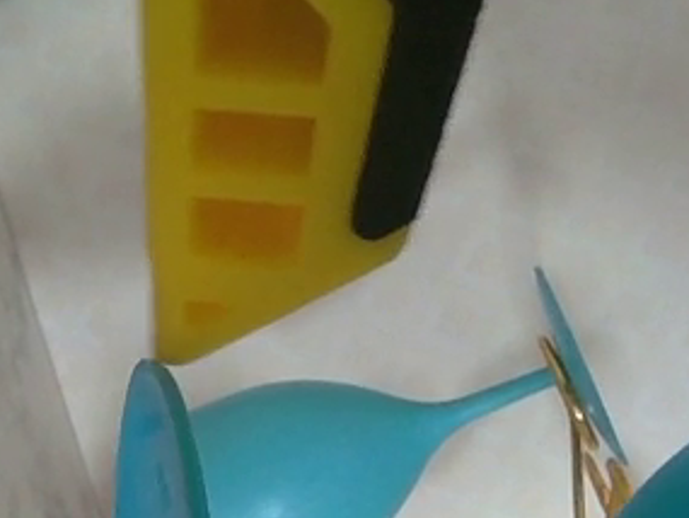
**what's the gap in depth from the spot at (388, 231) to the spot at (586, 95)**
58.4 cm

**Quick one: depth of the spot at (100, 296)?**
72.2 cm

**Depth reading at the spot at (351, 156)?**
8.3 cm

